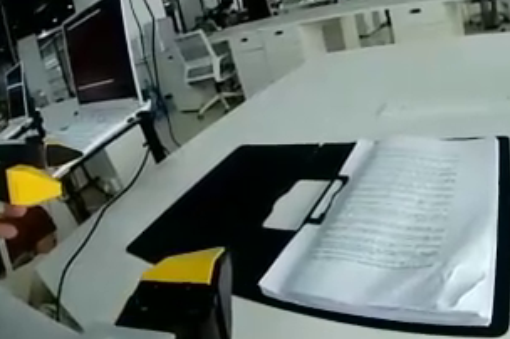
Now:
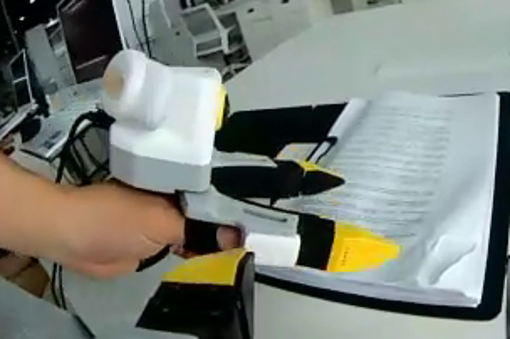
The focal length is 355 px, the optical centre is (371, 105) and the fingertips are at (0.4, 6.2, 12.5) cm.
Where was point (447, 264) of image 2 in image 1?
[464, 290]
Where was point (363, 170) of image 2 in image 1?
[377, 208]
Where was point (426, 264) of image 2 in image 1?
[445, 290]
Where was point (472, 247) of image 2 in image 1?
[482, 275]
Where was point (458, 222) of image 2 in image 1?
[469, 254]
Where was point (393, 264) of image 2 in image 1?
[414, 291]
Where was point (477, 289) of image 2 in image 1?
[488, 311]
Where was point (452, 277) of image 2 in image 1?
[468, 301]
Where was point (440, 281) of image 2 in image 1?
[458, 304]
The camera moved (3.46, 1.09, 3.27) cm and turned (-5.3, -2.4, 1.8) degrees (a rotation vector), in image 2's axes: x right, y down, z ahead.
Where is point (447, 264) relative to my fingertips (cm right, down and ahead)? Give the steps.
Match in image 1: (464, 290)
Lens distortion: too large to triangulate
Depth ≈ 22.9 cm
Right of the camera ≈ 5.4 cm
Down from the camera ≈ 11.3 cm
Offset = (right, down, depth) - fingertips = (5.4, 11.3, 22.9) - (0.4, 6.2, 12.5) = (5.0, 5.1, 10.4) cm
Is that point where the fingertips would close? no
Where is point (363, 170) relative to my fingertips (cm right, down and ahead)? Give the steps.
Match in image 1: (377, 208)
Lens distortion: small
With the camera's turn undone = (377, 208) rotated by (5.3, 2.4, -1.8) degrees = (394, 173)
Shift in x = 394 - 363 = 31 px
Pixels from centre = 394 - 371 = 23 px
Depth = (focal length × move right - pixels from centre × move ahead) / shift = (355 × 3.46 - 23 × 3.27) / 31 = (1228.3 - 75.21) / 31 = 1153.09 / 31 = 37.2 cm
Right of the camera = (x - centre x) × depth / focal length = (363 - 371) × 37.2 / 355 = -0.8 cm
Down from the camera = (y - centre y) × depth / focal length = (170 - 105) × 37.2 / 355 = 6.8 cm
Offset = (right, down, depth) - fingertips = (-0.8, 6.8, 37.2) - (0.4, 6.2, 12.5) = (-1.2, 0.6, 24.7) cm
Is that point where the fingertips would close? no
